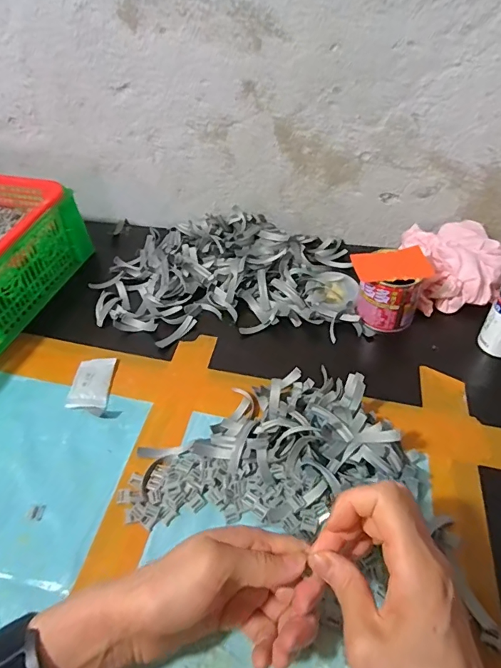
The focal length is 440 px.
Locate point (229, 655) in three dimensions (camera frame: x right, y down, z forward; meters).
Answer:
(-0.014, 0.215, 0.309)

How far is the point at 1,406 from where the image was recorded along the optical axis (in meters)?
0.454

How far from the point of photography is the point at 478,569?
0.338 meters

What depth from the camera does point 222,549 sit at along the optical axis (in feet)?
0.875

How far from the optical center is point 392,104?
482 millimetres

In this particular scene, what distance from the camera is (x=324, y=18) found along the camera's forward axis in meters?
0.434

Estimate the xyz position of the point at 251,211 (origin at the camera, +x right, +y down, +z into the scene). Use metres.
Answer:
(0.002, -0.177, 0.614)

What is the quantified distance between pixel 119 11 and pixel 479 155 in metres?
0.446

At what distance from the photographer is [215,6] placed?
0.448 metres

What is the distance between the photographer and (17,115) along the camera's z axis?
0.596 meters

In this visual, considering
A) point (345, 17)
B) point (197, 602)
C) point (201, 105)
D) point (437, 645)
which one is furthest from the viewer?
point (201, 105)

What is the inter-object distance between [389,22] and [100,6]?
0.320 metres

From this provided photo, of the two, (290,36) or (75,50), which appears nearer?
(290,36)

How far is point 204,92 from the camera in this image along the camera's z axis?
516 mm

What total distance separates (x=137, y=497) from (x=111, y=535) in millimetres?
33

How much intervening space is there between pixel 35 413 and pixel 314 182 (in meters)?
0.429

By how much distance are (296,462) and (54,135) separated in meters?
0.550

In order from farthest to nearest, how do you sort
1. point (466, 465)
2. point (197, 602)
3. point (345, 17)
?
1. point (345, 17)
2. point (466, 465)
3. point (197, 602)

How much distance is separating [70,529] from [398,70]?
0.546 m

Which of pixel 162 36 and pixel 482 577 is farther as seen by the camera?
pixel 162 36

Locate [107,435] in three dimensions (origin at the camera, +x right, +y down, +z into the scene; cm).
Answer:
(-13.6, 9.5, 42.4)

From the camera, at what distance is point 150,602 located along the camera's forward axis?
0.250m

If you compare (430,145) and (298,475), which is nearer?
(298,475)
